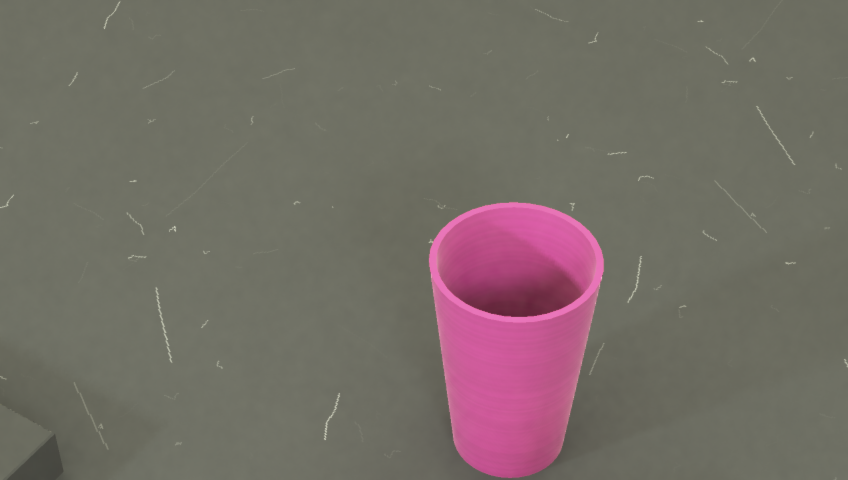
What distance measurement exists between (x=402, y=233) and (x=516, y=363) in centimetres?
19.4

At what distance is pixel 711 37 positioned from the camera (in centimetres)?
100.2

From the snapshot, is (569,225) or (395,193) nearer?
(569,225)

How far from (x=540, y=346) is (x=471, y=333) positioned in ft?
0.093

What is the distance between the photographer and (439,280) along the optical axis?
0.696 metres

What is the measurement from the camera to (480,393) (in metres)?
0.719

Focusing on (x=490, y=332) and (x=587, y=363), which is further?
(x=587, y=363)

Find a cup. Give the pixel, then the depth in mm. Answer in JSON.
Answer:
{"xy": [513, 356], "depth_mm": 694}

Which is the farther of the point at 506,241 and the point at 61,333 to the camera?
the point at 61,333

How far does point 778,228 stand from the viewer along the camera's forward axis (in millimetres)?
880

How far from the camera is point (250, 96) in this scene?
96.2cm

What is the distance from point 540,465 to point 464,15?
0.351 m

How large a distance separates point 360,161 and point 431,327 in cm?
13.0

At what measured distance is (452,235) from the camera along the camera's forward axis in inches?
28.39

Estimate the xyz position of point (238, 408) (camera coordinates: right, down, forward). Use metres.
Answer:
(-0.086, 0.078, 0.790)

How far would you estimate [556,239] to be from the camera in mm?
731

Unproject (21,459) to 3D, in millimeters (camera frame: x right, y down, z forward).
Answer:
(-172, 94, 733)

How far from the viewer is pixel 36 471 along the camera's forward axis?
74.3cm
